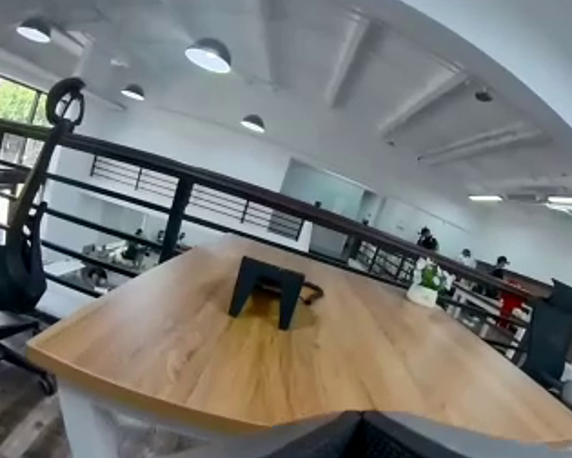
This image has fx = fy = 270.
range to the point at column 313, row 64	4.87 m
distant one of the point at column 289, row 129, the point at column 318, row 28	the point at column 289, row 129
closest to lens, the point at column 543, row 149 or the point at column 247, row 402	the point at column 247, row 402
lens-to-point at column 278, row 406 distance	0.28 m
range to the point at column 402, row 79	4.07 m
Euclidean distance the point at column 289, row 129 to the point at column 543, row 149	5.16 m
